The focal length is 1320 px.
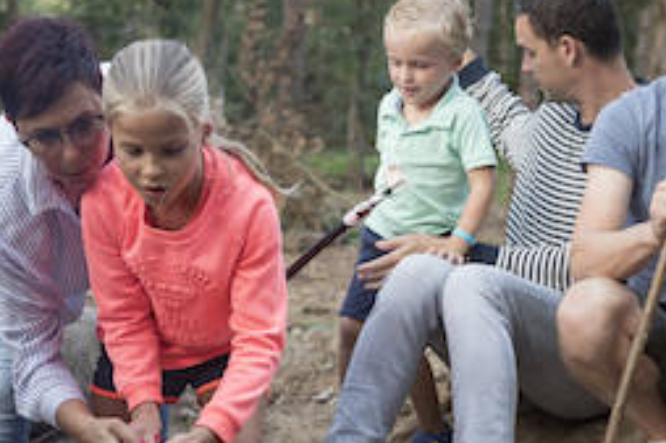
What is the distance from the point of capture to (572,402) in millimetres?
4185

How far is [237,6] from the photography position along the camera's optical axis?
24094 mm

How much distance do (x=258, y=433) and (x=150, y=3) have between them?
15088 millimetres

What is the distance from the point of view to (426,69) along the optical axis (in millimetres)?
4727

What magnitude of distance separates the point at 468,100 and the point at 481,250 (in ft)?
1.84

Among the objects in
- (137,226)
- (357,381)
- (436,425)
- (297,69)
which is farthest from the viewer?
(297,69)

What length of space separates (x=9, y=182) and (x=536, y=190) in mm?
1807

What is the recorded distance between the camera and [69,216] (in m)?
3.40

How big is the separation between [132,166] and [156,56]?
24cm

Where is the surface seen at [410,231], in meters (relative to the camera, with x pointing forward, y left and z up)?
(4.81, -0.27, -0.04)

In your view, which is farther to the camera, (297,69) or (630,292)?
(297,69)

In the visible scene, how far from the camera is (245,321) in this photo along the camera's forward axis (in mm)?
3116

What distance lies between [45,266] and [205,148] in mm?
624

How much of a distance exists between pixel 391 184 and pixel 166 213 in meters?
1.50

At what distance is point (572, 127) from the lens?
4.41 meters

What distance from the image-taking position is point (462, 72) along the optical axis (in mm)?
5205

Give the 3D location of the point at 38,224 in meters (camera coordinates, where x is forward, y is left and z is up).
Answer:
(3.39, 0.77, 0.00)

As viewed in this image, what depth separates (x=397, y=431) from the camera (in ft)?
15.9

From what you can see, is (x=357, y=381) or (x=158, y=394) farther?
(x=357, y=381)

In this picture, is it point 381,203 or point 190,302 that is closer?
point 190,302

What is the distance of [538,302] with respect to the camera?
3.84 meters

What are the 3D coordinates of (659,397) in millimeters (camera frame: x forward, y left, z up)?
(3757, -898, -490)

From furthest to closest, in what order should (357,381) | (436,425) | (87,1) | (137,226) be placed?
(87,1) → (436,425) → (357,381) → (137,226)
